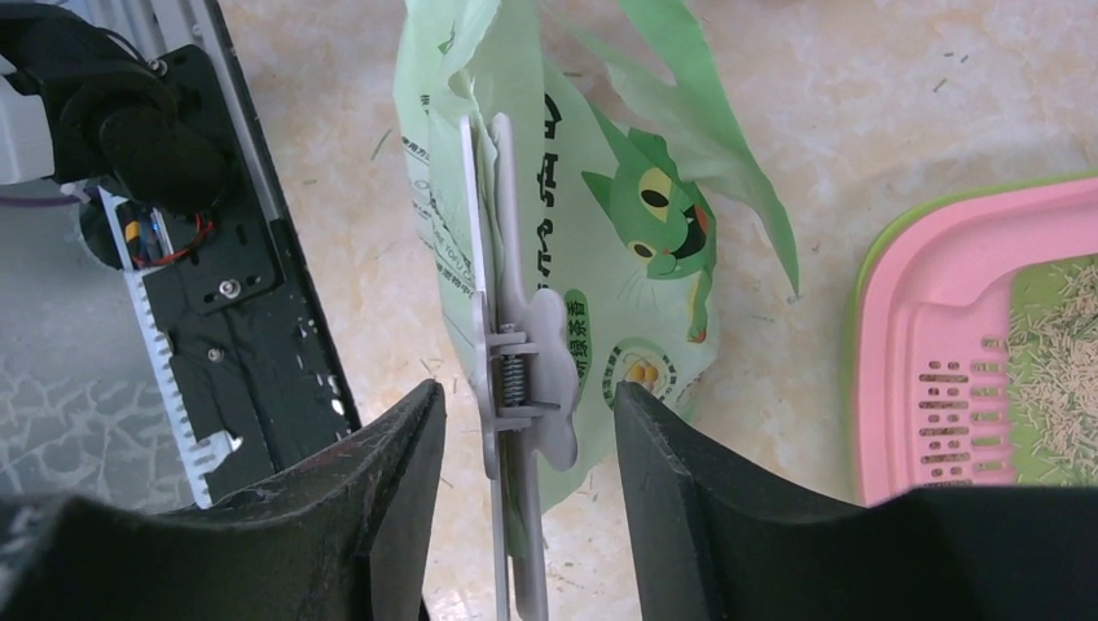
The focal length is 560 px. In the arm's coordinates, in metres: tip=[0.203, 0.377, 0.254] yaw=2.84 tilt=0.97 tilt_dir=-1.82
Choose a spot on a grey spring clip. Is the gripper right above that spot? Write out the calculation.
Grey spring clip: pixel (518, 375)
Going straight down, the gripper lands at: (534, 391)
Error right in the image: about -0.003 m
Error up in the image: about 0.004 m
Image right, in the arm's axes = (cos(yaw), sin(yaw)) = (cos(2.84), sin(2.84)) = (-0.955, 0.297)
Image up, in the arm's axes = (-sin(yaw), cos(yaw)) = (-0.297, -0.955)
Move = error right * image right + error up * image up = -0.003 * (-0.955, 0.297) + 0.004 * (-0.297, -0.955) = (0.002, -0.005) m
New position = tip + move = (0.203, 0.377) + (0.002, -0.005) = (0.205, 0.372) m
Length of the move = sqrt(0.002^2 + (-0.005)^2) = 0.005 m
Lined up (within 0.02 m)? 0.005 < 0.02, so yes
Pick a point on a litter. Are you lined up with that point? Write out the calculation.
Litter: pixel (1055, 349)
Going straight down, the gripper lands at: (534, 391)
Error right in the image: about 0.309 m
Error up in the image: about 0.019 m
Image right, in the arm's axes = (cos(yaw), sin(yaw)) = (cos(2.84), sin(2.84)) = (-0.955, 0.297)
Image up, in the arm's axes = (-sin(yaw), cos(yaw)) = (-0.297, -0.955)
Move = error right * image right + error up * image up = 0.309 * (-0.955, 0.297) + 0.019 * (-0.297, -0.955) = (-0.301, 0.074) m
New position = tip + move = (0.203, 0.377) + (-0.301, 0.074) = (-0.098, 0.451) m
Length of the move = sqrt((-0.301)^2 + 0.074^2) = 0.310 m
Lined up (within 0.02 m)? 0.310 >= 0.02, so no
